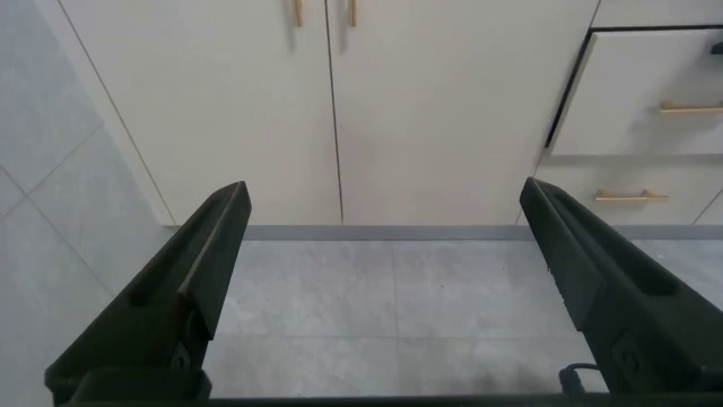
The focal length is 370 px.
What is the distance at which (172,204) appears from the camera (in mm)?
869

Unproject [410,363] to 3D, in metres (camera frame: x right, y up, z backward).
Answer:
(0.107, -0.327, -0.776)

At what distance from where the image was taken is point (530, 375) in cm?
75.1

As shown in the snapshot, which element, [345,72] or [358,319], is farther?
[358,319]

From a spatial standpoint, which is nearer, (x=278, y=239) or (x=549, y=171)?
(x=549, y=171)

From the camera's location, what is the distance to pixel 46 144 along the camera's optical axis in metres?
0.59

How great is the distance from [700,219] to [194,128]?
3.856ft

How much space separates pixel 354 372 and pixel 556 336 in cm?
45.3

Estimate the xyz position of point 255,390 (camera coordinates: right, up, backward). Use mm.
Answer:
(-210, -367, -739)

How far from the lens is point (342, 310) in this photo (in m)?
0.87

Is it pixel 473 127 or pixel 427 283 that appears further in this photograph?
pixel 427 283

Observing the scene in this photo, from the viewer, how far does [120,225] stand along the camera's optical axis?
76.8 cm

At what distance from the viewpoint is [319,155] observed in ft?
2.50

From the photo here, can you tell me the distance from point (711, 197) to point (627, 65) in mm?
462

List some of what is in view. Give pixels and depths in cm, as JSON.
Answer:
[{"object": "floor", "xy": [373, 305], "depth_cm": 88.1}]

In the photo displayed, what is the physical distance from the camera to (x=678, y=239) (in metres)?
0.99

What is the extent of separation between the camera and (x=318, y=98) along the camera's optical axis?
670 millimetres

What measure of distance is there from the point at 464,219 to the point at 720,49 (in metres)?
0.53
